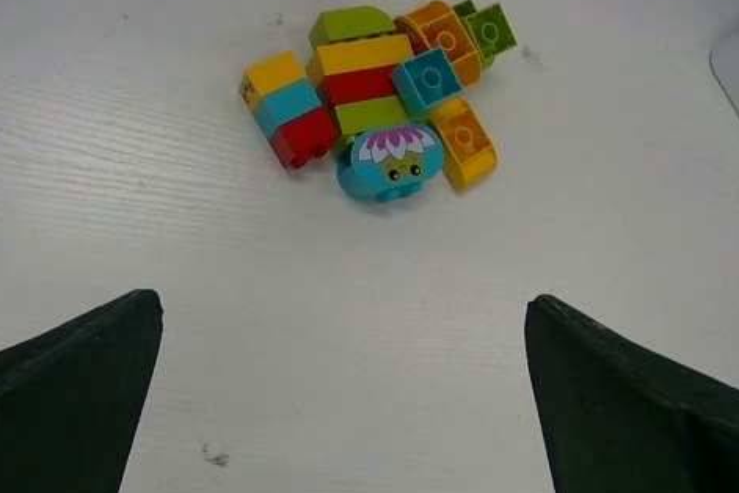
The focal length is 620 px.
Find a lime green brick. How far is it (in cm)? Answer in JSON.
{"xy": [355, 22], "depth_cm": 37.8}
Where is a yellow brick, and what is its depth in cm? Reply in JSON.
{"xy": [278, 73], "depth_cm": 35.7}
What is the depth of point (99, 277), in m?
0.336
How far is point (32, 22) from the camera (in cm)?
34.7
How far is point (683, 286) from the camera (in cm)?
47.2
